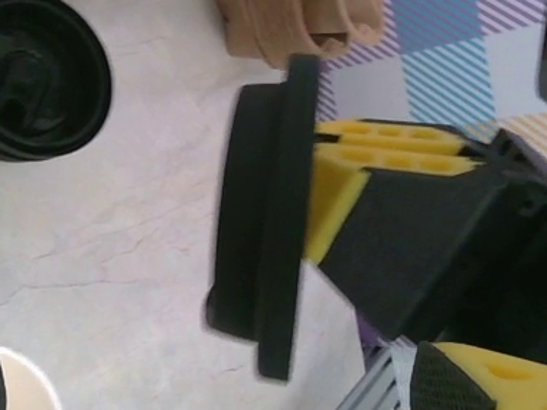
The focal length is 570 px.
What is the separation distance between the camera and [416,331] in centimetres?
18.6

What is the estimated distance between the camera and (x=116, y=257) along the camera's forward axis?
1.221 feet

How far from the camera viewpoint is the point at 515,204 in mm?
171

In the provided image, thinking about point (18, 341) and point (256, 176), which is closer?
point (256, 176)

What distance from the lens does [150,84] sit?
1.342 feet

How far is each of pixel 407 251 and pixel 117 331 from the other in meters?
0.251

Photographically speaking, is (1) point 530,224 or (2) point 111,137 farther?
(2) point 111,137

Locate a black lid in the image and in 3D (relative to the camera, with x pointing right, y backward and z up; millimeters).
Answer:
(266, 215), at (-2, -129, -2)

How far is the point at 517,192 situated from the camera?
169mm

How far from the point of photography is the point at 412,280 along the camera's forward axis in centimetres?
17.7

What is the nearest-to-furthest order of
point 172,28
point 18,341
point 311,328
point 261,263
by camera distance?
point 261,263
point 18,341
point 172,28
point 311,328

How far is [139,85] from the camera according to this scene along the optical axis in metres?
0.399

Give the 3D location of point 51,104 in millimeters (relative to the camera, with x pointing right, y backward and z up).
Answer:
(-121, -294, 55)

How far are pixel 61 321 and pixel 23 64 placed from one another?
15.3cm

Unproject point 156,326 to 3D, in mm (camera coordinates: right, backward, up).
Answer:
(-83, -400, -86)

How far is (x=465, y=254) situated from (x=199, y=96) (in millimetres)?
324

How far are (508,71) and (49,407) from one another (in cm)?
55.7

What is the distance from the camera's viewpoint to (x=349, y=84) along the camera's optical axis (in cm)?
69.0
